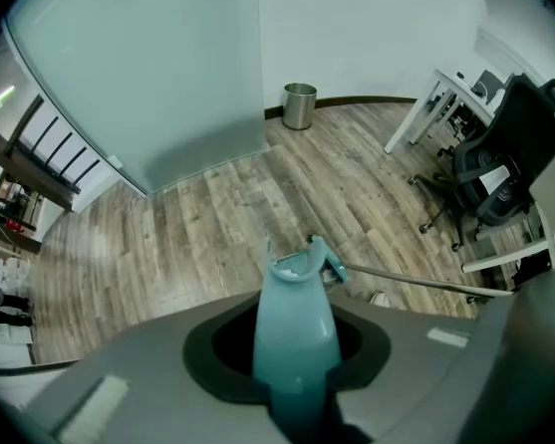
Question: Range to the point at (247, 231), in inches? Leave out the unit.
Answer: 29.8

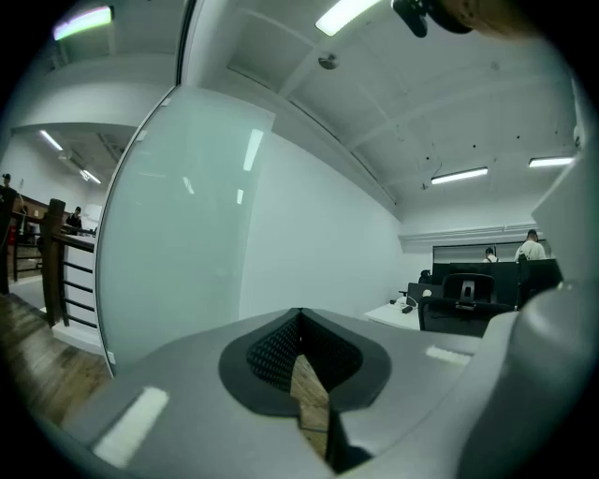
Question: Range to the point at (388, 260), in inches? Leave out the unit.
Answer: 109.6

